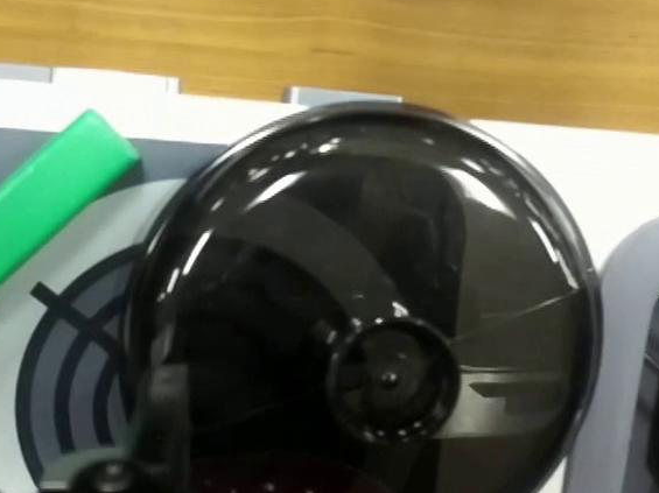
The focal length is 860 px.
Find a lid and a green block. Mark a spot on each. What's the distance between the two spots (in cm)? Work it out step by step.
Lid: at (365, 280), depth ≈ 20.9 cm
Green block: at (85, 157), depth ≈ 18.9 cm
Gap in the image plane ≈ 6.9 cm
Depth gap = 20.9 - 18.9 = 2.0 cm
Total distance = sqrt(gap in the image plane^2 + depth gap^2) = sqrt(6.9^2 + 2.0^2) = 7.2 cm
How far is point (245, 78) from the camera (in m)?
0.720
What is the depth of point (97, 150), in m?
0.189
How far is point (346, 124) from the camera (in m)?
0.205
